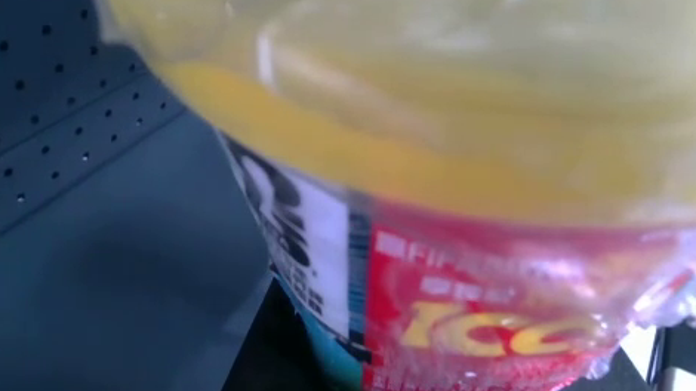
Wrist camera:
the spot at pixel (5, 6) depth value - 25 cm
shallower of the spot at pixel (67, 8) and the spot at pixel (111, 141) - the spot at pixel (67, 8)
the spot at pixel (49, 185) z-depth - 33 cm
